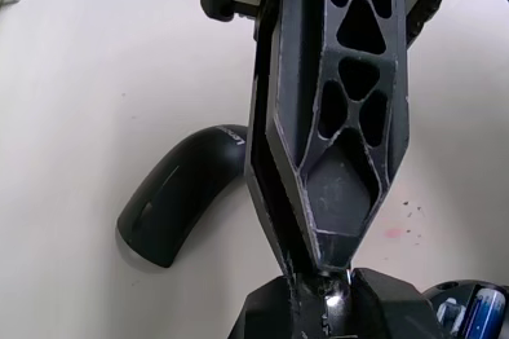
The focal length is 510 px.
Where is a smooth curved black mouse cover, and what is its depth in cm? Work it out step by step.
Pixel: (175, 196)
Opposite edges: (134, 251), (234, 125)
Apparent size = √((234 - 134)² + (251 - 125)²) = 161 px
Physical size ≈ 9.4 cm
Depth = focal length × physical size / apparent size = 510 × 9.4 / 161 = 29.8 cm
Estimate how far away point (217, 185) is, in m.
0.295
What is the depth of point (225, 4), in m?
0.127
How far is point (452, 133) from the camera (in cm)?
29.3
